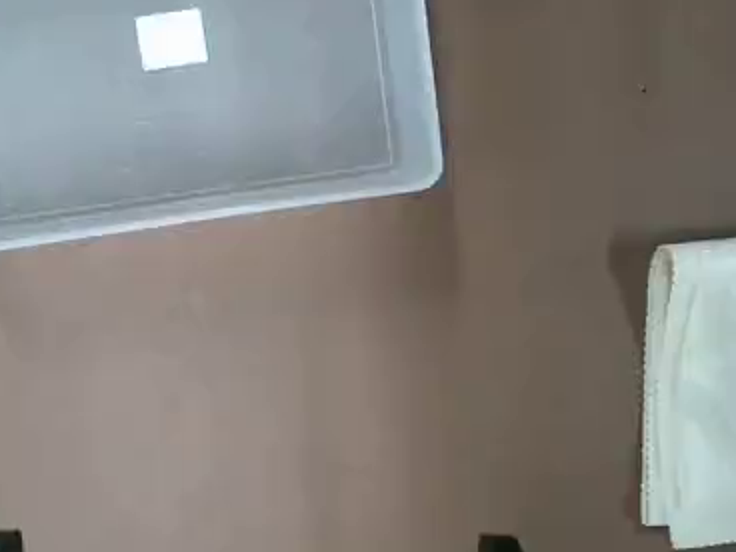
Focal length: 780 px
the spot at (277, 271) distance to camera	55.1 cm
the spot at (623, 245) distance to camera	57.2 cm
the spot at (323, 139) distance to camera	54.9 cm
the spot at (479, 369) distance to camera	57.3 cm
